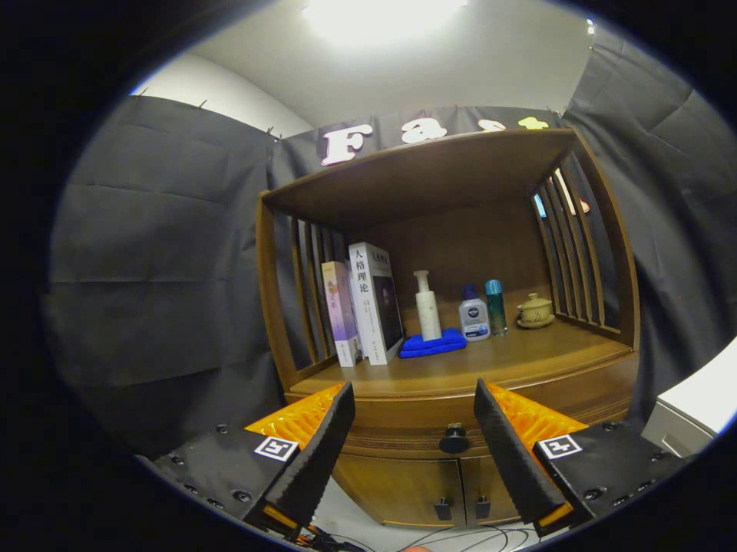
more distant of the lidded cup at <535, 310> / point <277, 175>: point <277, 175>
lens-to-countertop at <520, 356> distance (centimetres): 35
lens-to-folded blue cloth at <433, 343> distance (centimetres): 51
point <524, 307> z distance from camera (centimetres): 50
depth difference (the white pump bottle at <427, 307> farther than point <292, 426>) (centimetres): 48
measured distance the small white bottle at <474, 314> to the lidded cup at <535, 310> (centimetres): 15
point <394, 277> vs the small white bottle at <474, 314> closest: small white bottle at <474, 314>
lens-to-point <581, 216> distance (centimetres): 32
